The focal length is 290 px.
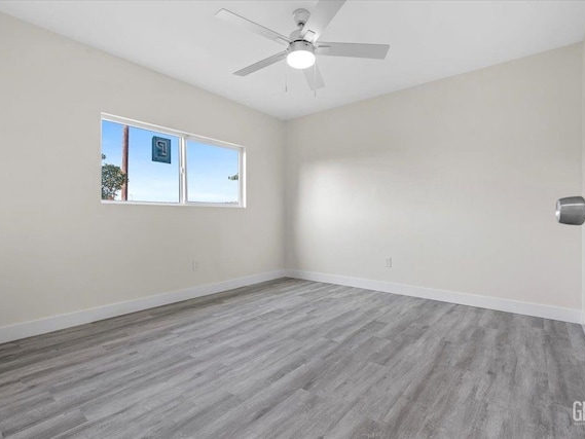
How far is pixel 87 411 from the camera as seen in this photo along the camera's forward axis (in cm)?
157

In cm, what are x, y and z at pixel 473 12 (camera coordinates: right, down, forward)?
(151, -172, 239)

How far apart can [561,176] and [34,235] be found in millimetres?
5056

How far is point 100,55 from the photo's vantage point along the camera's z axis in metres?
2.98

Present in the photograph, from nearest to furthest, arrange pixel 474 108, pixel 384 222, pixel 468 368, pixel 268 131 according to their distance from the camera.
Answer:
1. pixel 468 368
2. pixel 474 108
3. pixel 384 222
4. pixel 268 131

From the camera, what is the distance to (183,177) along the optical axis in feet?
12.5

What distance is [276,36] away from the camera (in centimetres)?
227

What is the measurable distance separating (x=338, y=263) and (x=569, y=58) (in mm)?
3490

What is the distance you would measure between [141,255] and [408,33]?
3.58 m

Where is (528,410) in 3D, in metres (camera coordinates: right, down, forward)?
(1.28, 1.03, 1.55)

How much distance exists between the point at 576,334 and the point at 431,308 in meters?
1.18

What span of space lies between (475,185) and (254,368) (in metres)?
3.11

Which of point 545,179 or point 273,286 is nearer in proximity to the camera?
point 545,179

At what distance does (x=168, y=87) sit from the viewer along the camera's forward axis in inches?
139

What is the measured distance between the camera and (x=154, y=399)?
1675 millimetres

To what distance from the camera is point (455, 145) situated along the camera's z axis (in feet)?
11.4

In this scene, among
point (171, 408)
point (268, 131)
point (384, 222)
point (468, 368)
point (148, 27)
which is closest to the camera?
point (171, 408)

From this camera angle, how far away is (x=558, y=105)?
2.90 m

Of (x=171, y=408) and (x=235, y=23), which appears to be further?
(x=235, y=23)

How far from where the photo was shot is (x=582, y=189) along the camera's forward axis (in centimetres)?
275

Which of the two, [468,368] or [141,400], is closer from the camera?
[141,400]

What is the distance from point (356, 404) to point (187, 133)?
3.50m

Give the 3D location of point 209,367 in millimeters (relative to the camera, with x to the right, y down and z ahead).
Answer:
(-584, 1038, 2027)
